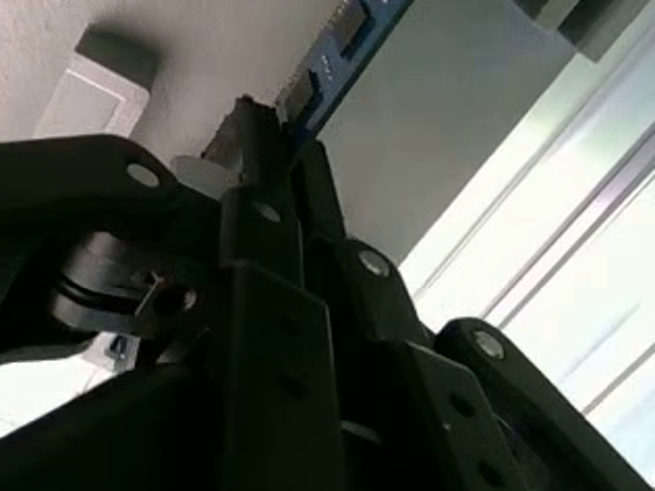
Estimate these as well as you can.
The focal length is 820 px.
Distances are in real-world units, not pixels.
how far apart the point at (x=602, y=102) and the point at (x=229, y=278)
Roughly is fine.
About 0.12 m.
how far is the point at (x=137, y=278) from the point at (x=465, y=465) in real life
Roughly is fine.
About 0.05 m.
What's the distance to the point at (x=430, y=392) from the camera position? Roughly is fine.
About 0.10 m.
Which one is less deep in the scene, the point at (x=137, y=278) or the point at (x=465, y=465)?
The point at (x=465, y=465).
